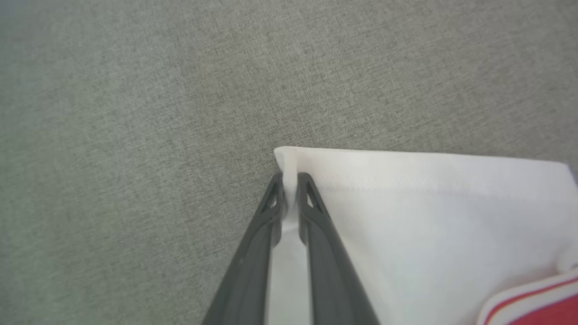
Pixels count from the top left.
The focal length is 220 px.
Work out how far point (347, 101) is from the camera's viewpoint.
Around 94 mm.

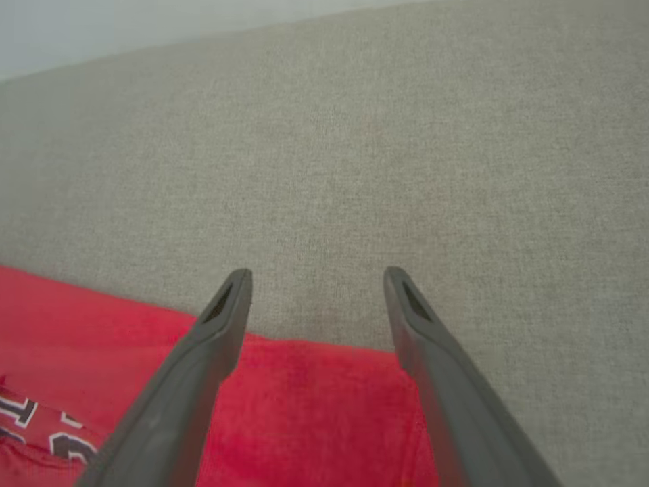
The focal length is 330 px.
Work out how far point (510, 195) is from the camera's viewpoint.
Around 188 mm.

